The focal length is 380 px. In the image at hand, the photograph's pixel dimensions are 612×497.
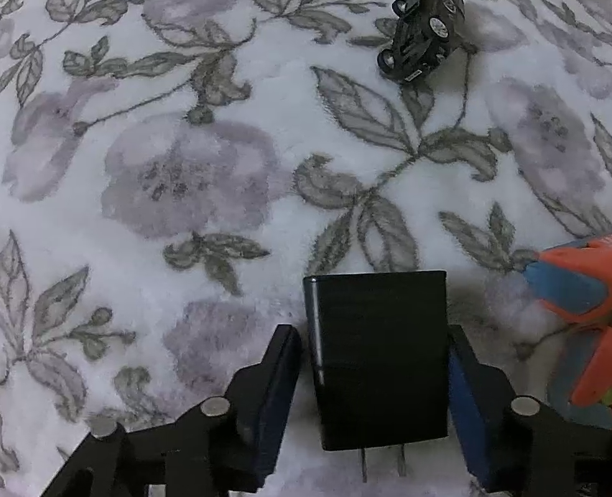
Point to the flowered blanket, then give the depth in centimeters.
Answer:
(131, 158), 14.6 centimeters

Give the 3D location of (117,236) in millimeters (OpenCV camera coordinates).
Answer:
(-74, -4, 137)

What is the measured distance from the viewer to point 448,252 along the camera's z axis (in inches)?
5.42

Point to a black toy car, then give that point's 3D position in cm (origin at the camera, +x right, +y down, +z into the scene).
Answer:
(423, 34), at (4.5, -8.6, 13.1)

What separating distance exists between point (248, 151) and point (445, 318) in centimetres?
9.6

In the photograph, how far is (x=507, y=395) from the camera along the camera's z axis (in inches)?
3.09

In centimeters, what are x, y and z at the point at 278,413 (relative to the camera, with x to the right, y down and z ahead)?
(-0.8, 4.2, 9.2)

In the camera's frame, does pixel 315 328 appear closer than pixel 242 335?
Yes

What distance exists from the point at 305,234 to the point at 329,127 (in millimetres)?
47

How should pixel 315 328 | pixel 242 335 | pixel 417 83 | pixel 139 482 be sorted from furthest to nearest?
pixel 417 83, pixel 242 335, pixel 315 328, pixel 139 482

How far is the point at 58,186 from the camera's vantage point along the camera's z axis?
14.2 centimetres

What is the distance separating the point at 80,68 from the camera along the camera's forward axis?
0.520 ft

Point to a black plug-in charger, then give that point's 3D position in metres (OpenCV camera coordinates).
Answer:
[377, 364], at (0.019, 0.033, 0.102)

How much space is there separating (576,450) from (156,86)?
0.198 meters

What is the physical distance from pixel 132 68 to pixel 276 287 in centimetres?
12.7

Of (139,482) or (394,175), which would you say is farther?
(394,175)

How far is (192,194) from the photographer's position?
14.2 centimetres

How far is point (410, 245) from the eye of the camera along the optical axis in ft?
0.453

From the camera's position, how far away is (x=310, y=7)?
0.170m

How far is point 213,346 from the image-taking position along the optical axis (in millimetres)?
128
